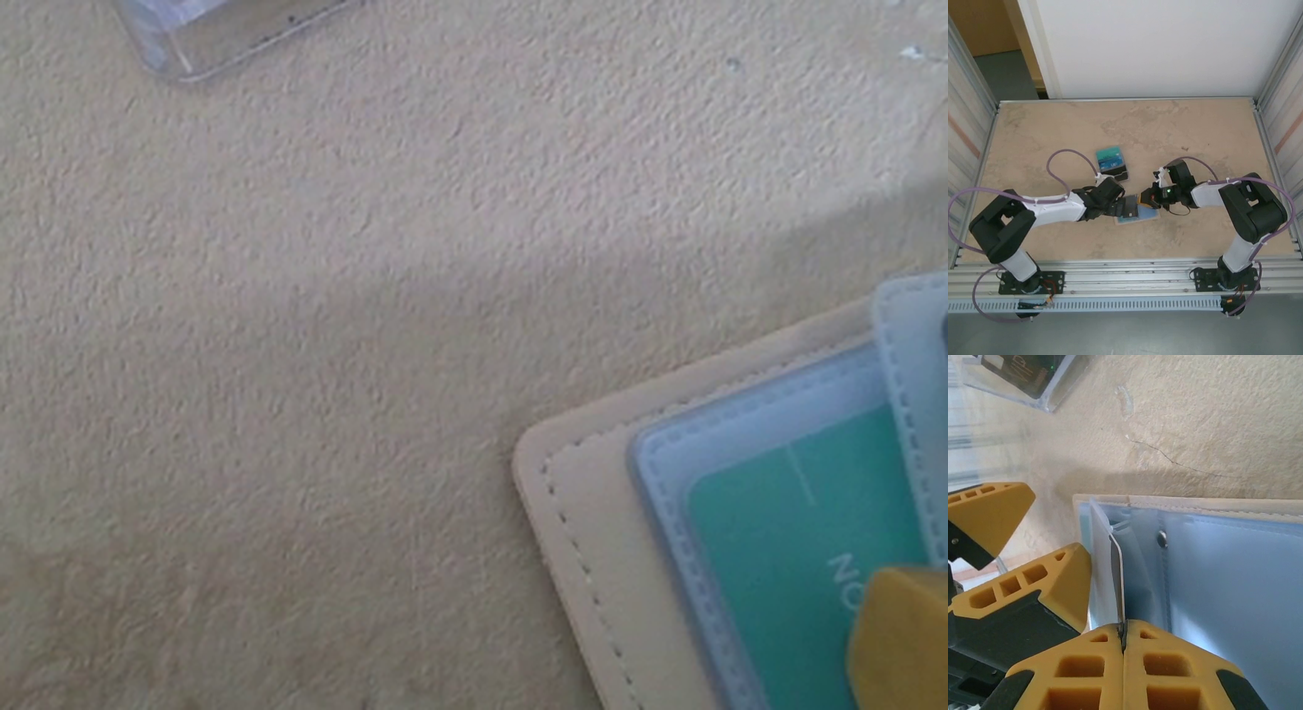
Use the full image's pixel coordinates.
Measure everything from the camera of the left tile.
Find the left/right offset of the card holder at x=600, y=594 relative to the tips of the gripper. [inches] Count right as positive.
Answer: 1.0
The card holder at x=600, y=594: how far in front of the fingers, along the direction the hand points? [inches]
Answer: 0.4
